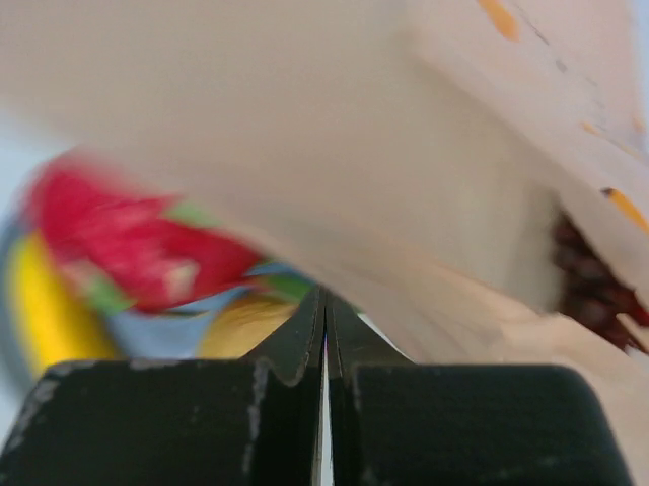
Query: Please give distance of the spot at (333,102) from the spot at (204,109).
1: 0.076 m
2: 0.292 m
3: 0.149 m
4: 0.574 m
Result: 1
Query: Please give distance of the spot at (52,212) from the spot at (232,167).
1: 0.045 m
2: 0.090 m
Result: 2
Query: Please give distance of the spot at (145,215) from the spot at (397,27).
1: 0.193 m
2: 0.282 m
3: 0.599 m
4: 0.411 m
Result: 1
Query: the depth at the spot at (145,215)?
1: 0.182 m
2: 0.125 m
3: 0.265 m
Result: 1
